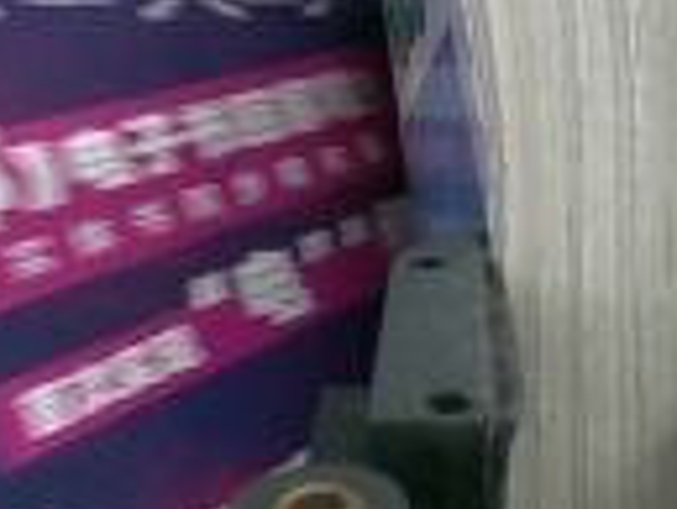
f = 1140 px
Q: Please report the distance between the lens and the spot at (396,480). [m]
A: 0.079 metres.
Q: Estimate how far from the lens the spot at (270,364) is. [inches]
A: 6.8 inches.
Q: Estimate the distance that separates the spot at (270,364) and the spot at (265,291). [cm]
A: 1.2 centimetres.
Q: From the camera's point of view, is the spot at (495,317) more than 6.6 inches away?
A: No.
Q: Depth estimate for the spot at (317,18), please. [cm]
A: 20.6 centimetres.
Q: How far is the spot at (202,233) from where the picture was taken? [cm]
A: 17.3 centimetres.
